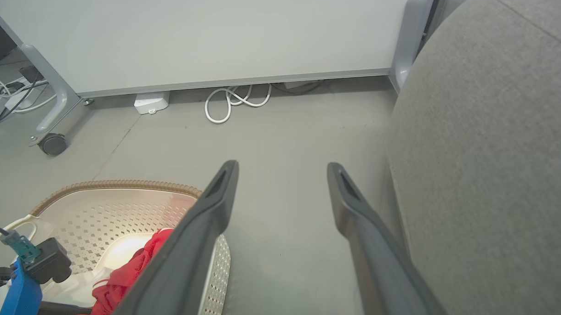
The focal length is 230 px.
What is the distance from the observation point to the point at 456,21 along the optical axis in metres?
0.202

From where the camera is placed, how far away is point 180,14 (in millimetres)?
489

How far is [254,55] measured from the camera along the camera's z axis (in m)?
0.555

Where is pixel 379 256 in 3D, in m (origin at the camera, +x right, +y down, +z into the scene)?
(0.028, 0.028, 0.062)

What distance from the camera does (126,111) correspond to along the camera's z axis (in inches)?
28.27

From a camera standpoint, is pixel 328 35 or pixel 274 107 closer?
pixel 328 35

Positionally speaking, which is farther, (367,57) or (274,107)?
(274,107)

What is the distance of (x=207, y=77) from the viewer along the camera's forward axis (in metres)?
0.615

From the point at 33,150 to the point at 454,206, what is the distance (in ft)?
3.358

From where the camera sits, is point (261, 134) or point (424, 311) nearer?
point (424, 311)

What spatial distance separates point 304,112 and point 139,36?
0.448 m

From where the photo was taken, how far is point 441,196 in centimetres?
18.5

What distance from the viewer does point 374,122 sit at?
557mm

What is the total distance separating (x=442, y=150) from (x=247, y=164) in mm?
401

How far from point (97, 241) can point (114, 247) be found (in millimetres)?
32

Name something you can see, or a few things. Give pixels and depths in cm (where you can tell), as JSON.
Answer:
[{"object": "pale panel", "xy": [222, 34], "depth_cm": 51.9}, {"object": "caster", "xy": [52, 143], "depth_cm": 61.1}, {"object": "seat", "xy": [488, 154], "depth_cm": 13.9}, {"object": "coiled white cable", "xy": [231, 104]}, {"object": "basket", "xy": [115, 183], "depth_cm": 32.8}]

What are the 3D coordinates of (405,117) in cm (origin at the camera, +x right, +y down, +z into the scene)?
(15.6, -5.0, 27.4)

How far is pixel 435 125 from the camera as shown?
0.664 ft
